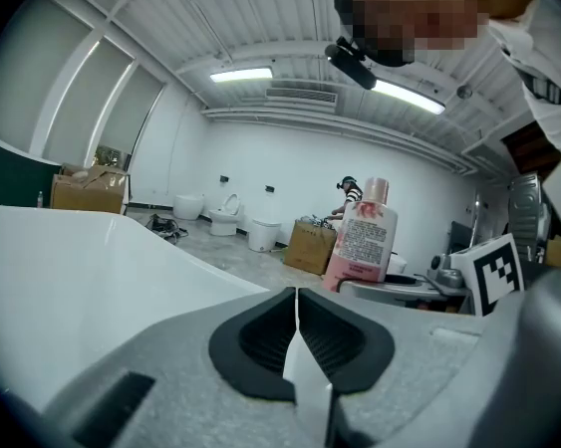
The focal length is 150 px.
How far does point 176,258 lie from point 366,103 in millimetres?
3241

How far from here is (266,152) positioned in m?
3.113

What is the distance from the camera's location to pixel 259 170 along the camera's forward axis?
3.164 metres

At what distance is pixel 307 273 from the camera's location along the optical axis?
6.635 ft

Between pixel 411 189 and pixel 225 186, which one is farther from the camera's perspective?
pixel 225 186

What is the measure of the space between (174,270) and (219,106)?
4423 millimetres

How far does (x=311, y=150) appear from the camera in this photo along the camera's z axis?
2.845 meters

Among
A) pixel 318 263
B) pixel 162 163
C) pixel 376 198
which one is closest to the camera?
pixel 376 198

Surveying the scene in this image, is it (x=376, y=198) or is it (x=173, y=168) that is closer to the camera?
(x=376, y=198)

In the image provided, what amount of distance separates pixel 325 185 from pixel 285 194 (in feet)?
2.695

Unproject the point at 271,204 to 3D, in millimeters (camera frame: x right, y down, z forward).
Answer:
(-189, -403, 3101)

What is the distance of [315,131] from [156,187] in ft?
12.335

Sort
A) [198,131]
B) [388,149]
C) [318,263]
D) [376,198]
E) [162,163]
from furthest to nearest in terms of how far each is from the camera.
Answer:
[198,131], [162,163], [388,149], [318,263], [376,198]

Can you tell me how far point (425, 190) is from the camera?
7.287ft

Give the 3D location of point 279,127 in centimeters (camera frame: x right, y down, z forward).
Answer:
(-5.8, -216.9, 302.6)

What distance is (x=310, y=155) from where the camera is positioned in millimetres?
2852

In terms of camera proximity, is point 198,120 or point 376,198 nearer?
point 376,198

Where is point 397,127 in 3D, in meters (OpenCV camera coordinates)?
(2.298, -1.924, 2.142)

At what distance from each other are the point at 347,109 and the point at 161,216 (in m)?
4.345

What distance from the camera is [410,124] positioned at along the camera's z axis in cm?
188.4

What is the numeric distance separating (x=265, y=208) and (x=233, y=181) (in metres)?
1.031

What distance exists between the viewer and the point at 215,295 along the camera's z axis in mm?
296

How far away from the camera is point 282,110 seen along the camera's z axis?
2.485 metres
